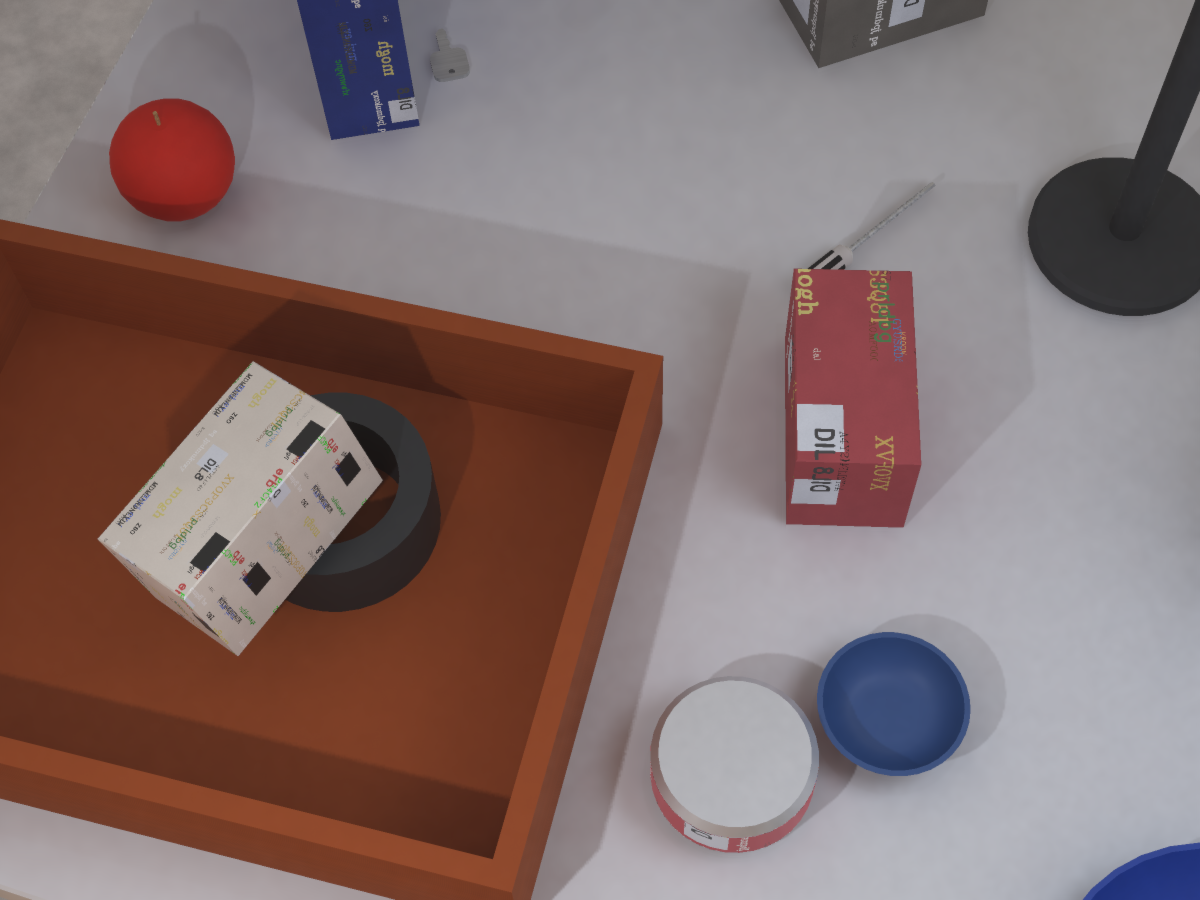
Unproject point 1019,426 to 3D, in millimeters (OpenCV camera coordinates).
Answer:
(241, -13, 1017)

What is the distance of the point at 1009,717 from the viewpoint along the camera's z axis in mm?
933

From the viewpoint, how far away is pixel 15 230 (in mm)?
1008

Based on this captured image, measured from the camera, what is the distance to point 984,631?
37.65 inches

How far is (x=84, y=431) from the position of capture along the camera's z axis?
102.6 centimetres

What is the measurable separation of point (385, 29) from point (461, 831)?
1.545 feet

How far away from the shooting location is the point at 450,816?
91.1 centimetres

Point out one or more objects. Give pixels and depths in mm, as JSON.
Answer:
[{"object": "box", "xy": [851, 398], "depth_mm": 942}, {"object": "bowl", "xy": [893, 704], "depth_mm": 933}]

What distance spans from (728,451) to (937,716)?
19.3cm

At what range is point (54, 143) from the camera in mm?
2006

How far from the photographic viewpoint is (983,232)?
3.553 feet

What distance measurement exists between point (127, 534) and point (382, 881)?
0.210 m

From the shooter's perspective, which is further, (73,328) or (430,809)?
(73,328)

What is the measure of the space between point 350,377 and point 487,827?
0.285 m

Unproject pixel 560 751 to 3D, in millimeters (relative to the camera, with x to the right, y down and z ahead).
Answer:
(-20, 150, 884)

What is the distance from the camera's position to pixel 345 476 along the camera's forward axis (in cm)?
90.4

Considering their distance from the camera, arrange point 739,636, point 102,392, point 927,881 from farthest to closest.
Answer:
point 102,392 → point 739,636 → point 927,881

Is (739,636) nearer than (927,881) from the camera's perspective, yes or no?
No
